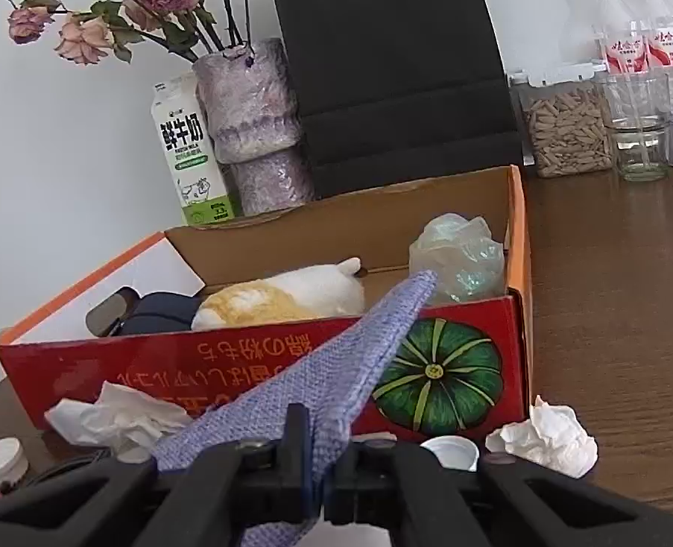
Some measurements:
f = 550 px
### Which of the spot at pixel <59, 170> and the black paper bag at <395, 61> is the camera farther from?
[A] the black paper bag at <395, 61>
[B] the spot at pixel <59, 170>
[B] the spot at pixel <59, 170>

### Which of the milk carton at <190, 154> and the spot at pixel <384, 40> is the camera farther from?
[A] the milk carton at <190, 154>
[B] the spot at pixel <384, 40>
[A] the milk carton at <190, 154>

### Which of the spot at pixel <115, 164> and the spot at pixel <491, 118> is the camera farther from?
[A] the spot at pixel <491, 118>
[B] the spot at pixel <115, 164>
[B] the spot at pixel <115, 164>

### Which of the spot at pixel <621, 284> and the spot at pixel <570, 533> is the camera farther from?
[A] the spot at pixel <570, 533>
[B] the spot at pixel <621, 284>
[B] the spot at pixel <621, 284>

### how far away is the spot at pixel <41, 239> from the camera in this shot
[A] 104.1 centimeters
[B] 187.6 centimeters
[A] 104.1 centimeters

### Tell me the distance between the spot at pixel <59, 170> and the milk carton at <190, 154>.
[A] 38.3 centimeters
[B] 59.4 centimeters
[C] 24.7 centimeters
[A] 38.3 centimeters

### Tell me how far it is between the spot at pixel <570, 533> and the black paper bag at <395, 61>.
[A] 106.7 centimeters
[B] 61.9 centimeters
[B] 61.9 centimeters

